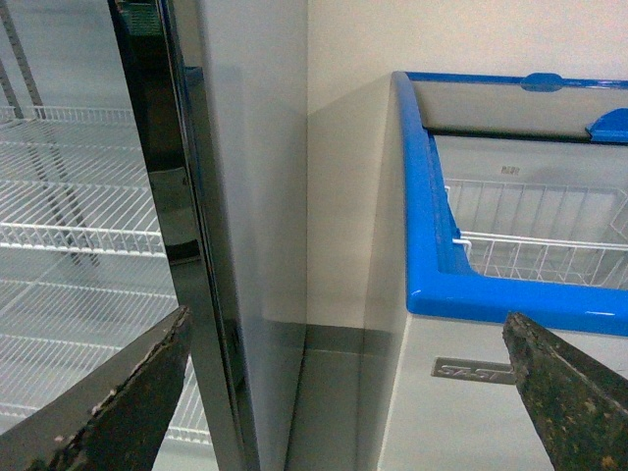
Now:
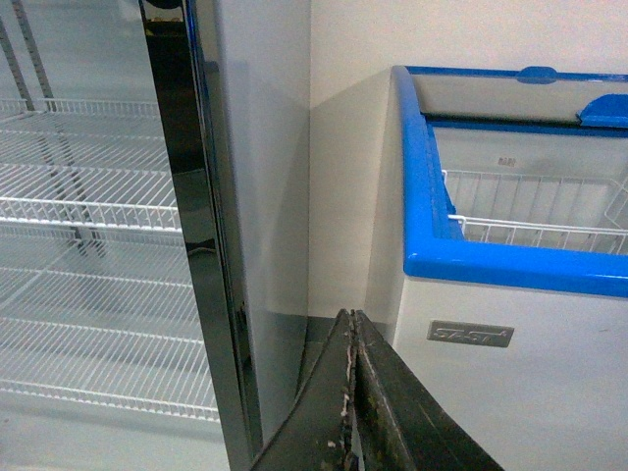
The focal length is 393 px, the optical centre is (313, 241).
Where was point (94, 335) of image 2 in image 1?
[87, 350]
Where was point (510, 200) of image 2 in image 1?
[513, 209]
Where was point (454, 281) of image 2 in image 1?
[460, 319]
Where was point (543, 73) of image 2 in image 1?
[548, 79]
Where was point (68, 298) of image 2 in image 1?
[61, 310]
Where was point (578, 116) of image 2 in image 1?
[588, 130]
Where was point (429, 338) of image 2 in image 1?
[433, 374]
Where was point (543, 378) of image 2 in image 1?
hidden
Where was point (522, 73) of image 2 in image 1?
[526, 79]
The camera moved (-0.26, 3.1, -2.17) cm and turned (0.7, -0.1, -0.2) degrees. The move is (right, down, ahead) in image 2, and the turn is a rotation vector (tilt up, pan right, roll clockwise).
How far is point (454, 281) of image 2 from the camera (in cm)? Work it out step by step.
Same point in image 1: (460, 319)
Lens distortion: small
Corrected for the turn = (460, 319) rotated by (-0.7, 0.1, 0.2) degrees = (461, 325)
Shift in y = 325 - 281 = 44 px
Pixels from centre = 325 - 241 = 84 px
Depth = (focal length * move down - pixels from centre * move ahead) / shift = (393 * 3.1 - 84 * (-2.17)) / 44 = (1218.3 - (-182.28)) / 44 = 1400.58 / 44 = 31.8 cm
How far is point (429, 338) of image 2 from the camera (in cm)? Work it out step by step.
Same point in image 1: (433, 374)
Lens distortion: small
Corrected for the turn = (433, 374) rotated by (-0.7, 0.1, 0.2) degrees = (434, 380)
Shift in y = 380 - 338 = 42 px
Pixels from centre = 380 - 241 = 139 px
Depth = (focal length * move down - pixels from centre * move ahead) / shift = (393 * 3.1 - 139 * (-2.17)) / 42 = (1218.3 - (-301.63)) / 42 = 1519.93 / 42 = 36.2 cm
